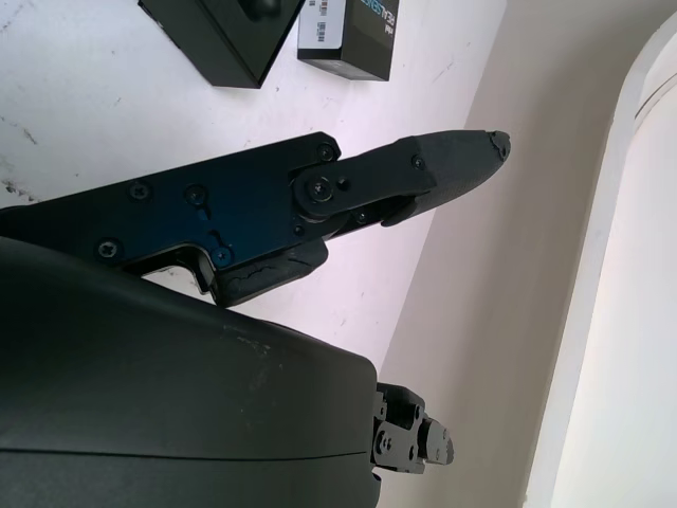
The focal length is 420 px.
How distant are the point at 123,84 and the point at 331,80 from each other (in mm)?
177

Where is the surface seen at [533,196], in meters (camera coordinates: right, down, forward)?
(0.273, -0.086, 0.607)

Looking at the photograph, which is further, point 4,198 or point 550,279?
point 550,279

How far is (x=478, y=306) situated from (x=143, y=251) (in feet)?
1.850

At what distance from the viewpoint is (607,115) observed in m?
0.616

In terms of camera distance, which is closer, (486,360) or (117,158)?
(117,158)

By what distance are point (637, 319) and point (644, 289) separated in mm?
48

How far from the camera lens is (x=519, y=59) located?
2.120 feet

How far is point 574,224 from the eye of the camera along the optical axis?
59.4 cm

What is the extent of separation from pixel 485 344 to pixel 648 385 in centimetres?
27.0

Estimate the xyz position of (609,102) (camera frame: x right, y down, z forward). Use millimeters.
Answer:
(395, -230, 619)

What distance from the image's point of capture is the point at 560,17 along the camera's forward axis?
2.130 ft

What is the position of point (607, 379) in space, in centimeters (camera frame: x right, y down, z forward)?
(35.3, 16.9, 55.8)

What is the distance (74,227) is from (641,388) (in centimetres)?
74.3

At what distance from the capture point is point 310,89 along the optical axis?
0.317 metres

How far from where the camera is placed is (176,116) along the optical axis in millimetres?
227

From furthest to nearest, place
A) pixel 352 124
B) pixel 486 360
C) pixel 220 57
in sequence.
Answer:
pixel 486 360
pixel 352 124
pixel 220 57

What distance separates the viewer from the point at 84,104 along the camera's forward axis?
188mm

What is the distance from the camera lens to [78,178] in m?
0.192

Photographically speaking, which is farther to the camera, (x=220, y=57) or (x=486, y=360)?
(x=486, y=360)

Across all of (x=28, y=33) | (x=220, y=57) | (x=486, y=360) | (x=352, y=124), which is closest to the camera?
(x=28, y=33)

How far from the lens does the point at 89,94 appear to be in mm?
189

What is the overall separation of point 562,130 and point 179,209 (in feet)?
2.211
